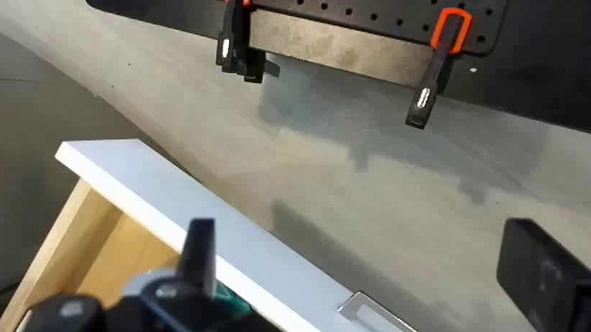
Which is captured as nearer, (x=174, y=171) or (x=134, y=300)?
(x=134, y=300)

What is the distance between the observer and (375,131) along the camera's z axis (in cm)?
129.5

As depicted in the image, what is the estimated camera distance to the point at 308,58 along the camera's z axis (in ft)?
1.841

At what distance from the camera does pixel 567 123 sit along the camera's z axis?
0.517 meters

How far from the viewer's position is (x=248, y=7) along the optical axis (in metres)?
0.557

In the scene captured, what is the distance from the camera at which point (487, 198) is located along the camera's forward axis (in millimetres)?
1261

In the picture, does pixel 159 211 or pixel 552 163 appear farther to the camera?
pixel 552 163

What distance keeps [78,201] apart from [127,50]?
37.36 inches

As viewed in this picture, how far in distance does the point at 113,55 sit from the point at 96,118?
23.7 centimetres

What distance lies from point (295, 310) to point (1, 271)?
391mm

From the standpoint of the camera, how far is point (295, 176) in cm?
133.9

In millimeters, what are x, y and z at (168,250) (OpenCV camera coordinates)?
(-147, 98, 600)

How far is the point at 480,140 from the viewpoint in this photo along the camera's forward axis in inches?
49.39

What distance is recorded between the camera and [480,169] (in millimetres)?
1259

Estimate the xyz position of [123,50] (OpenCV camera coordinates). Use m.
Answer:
(-0.461, -0.309, 1.400)

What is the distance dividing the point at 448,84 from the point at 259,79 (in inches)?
8.87

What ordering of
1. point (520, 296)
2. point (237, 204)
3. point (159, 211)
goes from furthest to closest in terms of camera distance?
point (237, 204) → point (159, 211) → point (520, 296)

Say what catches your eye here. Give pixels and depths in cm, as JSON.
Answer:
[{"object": "black plate", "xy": [368, 5], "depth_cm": 53.1}]
